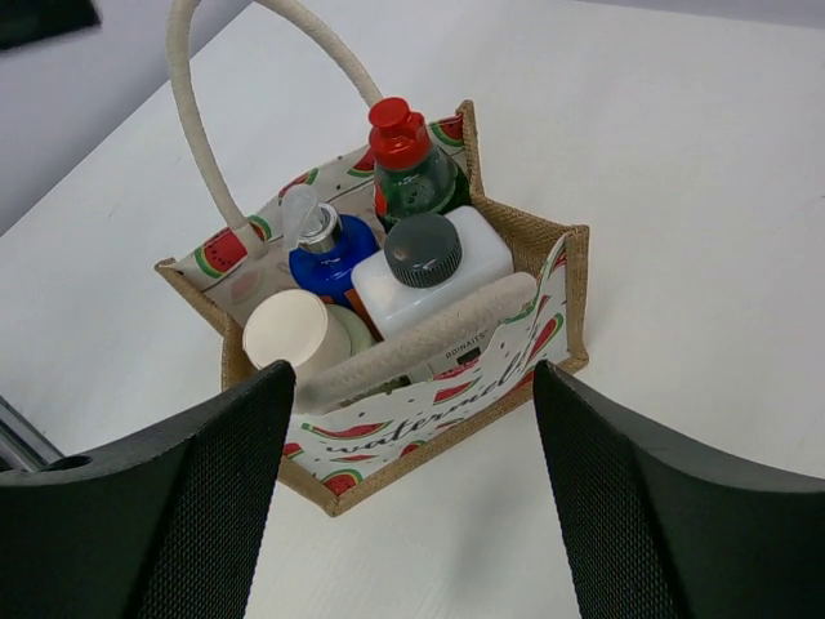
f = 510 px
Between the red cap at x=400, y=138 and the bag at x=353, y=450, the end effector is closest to the red cap.
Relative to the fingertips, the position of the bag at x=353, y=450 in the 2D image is lower.
